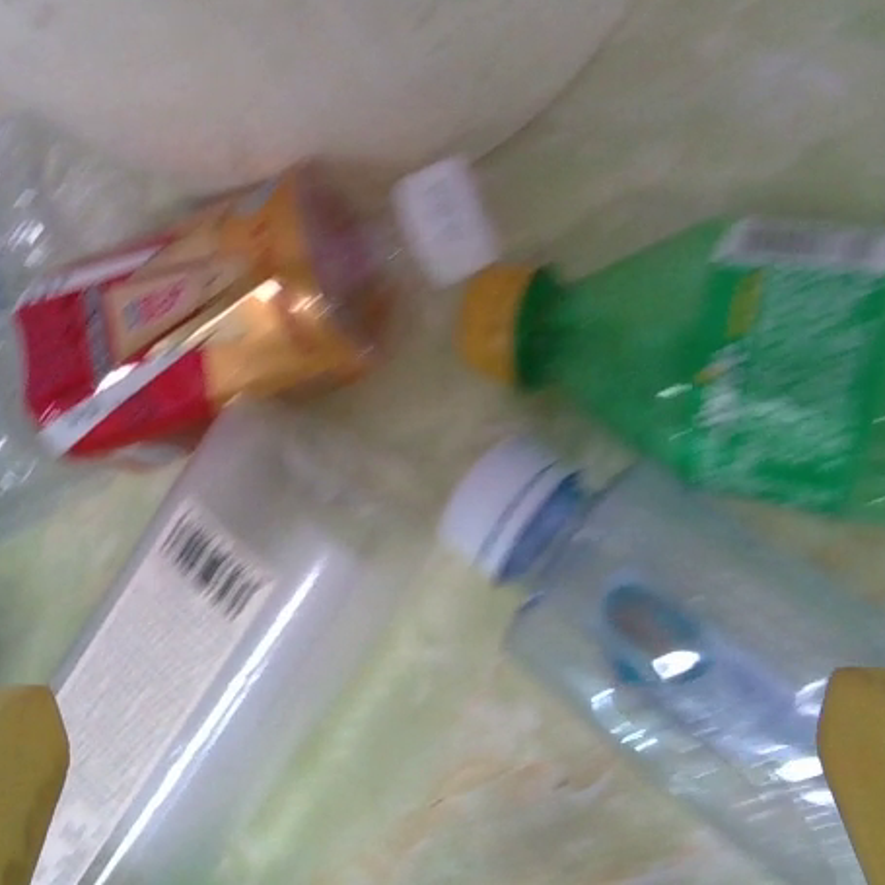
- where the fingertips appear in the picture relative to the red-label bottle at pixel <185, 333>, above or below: below
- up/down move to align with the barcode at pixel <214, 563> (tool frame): down 30 millimeters
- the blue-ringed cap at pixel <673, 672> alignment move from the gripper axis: right 45 millimeters; down 32 millimeters
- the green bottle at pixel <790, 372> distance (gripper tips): 91 millimeters
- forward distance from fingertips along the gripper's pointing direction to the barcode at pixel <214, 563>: 74 millimeters
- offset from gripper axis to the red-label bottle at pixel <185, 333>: left 61 millimeters; up 13 millimeters
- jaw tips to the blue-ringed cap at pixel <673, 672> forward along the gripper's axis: 41 millimeters
